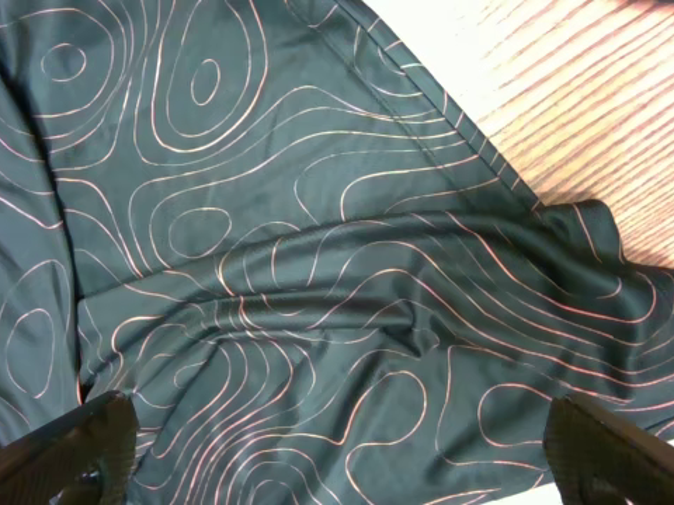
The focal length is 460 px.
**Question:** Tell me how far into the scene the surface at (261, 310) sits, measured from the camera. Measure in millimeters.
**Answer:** 272 millimetres.

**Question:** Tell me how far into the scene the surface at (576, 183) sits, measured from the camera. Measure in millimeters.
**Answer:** 224 millimetres.

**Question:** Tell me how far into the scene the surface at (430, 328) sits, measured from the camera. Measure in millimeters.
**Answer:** 254 millimetres.

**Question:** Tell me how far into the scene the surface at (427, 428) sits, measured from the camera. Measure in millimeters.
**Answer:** 266 millimetres.

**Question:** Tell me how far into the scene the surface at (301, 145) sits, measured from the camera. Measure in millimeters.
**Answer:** 250 millimetres.

